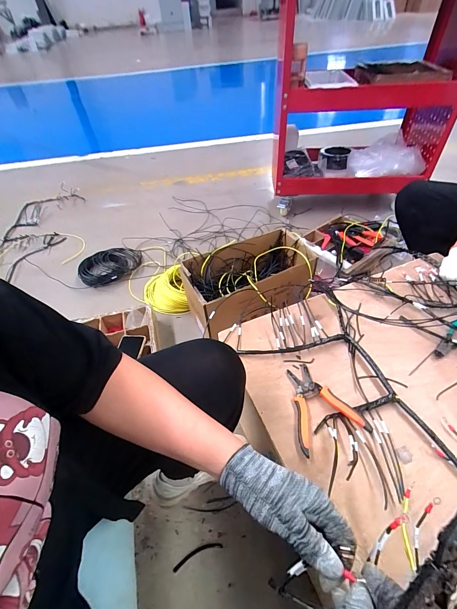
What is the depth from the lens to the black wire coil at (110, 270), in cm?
126.4
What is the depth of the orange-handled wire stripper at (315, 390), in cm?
53.2
